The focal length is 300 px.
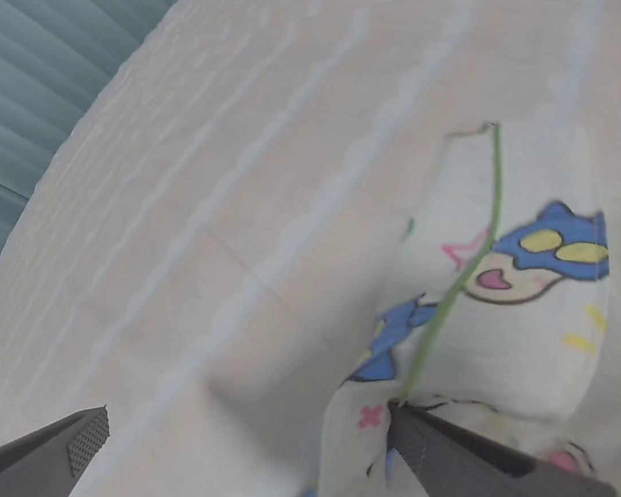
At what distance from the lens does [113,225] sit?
25.8cm

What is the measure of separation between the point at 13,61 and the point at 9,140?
0.284 meters

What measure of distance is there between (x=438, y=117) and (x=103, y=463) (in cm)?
29.5

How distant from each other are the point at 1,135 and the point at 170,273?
113.0 centimetres

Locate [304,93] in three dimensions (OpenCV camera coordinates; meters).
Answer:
(0.000, -0.110, 0.202)

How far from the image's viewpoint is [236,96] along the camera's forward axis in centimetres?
24.6

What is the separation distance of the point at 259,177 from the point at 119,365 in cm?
16.4

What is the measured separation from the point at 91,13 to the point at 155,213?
1.137m

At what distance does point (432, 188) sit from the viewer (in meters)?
0.126

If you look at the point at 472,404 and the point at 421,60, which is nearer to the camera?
the point at 472,404

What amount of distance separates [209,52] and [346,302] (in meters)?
0.376

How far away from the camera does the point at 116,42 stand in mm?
820

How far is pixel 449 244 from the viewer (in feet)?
0.370

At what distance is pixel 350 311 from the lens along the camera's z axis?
0.398 ft

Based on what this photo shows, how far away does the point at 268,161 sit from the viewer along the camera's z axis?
0.614 ft

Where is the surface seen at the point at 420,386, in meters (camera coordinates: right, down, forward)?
(0.038, 0.044, 0.092)

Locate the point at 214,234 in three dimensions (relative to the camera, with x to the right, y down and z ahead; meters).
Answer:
(-0.060, -0.009, 0.182)

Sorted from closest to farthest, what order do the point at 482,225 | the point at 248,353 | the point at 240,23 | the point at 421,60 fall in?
the point at 482,225 → the point at 248,353 → the point at 421,60 → the point at 240,23

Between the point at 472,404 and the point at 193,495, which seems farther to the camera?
the point at 193,495

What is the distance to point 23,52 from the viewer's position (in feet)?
1.924

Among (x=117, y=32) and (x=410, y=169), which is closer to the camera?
(x=410, y=169)

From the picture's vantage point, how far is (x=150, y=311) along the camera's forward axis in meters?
0.179

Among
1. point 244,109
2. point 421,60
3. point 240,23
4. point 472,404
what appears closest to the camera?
point 472,404
